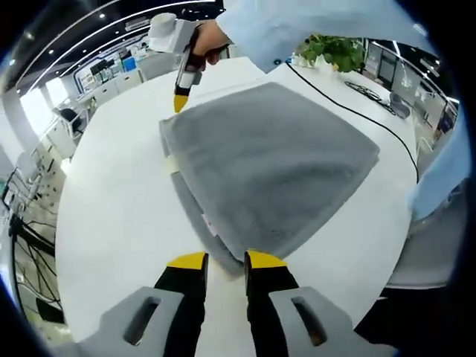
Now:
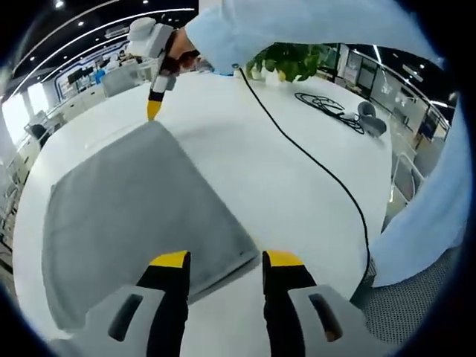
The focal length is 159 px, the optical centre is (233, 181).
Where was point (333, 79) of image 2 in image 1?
[361, 72]
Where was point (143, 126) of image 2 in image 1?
[260, 85]
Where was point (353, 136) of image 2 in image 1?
[390, 115]
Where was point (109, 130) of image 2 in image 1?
[214, 86]
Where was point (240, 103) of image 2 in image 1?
[318, 83]
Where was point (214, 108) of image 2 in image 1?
[304, 84]
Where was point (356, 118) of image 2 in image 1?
[389, 104]
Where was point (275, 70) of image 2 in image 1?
[331, 62]
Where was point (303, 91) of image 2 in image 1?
[349, 80]
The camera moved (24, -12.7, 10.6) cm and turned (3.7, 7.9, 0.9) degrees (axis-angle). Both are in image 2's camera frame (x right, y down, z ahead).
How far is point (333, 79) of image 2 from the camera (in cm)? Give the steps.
Same point in image 1: (361, 72)
Lens distortion: too large to triangulate
Depth by eye ~ 140.3 cm
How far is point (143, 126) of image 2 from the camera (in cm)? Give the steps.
Same point in image 1: (260, 85)
Lens distortion: too large to triangulate
Depth by eye ~ 32.5 cm
